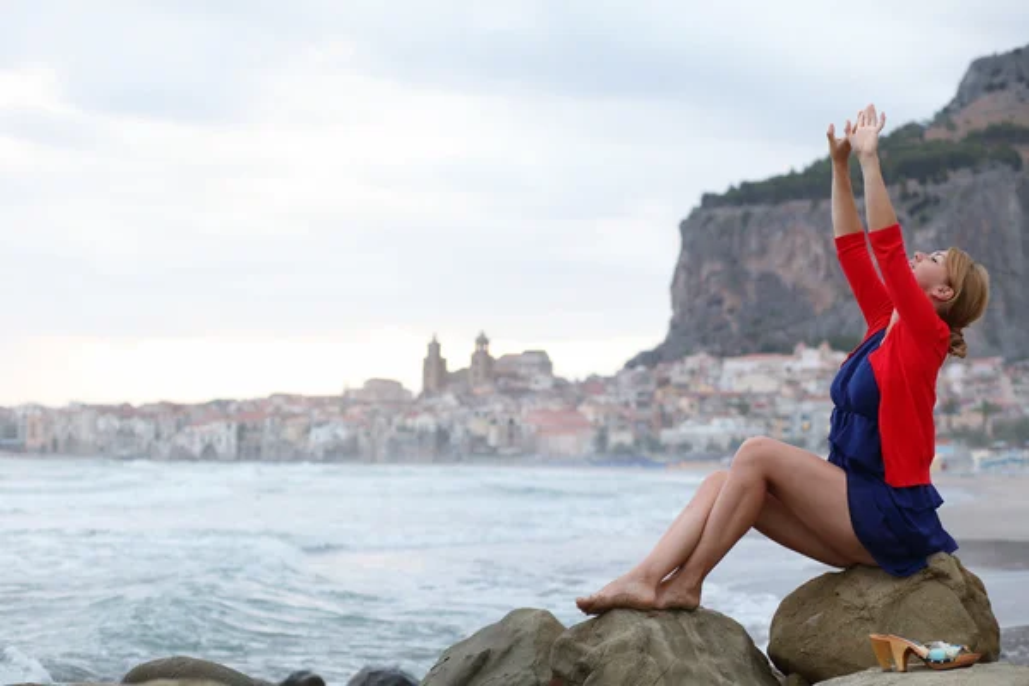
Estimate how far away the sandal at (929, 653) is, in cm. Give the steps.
Endpoints: (871, 647), (981, 654)
True size ≈ 25.5 cm
Apparent size = √((981 − 871)² + (654 − 647)²) = 110 px
Focal length ≈ 1370 px
Depth = focal length × true size ÷ apparent size = 1370 × 25.5 ÷ 110 = 317.6 cm
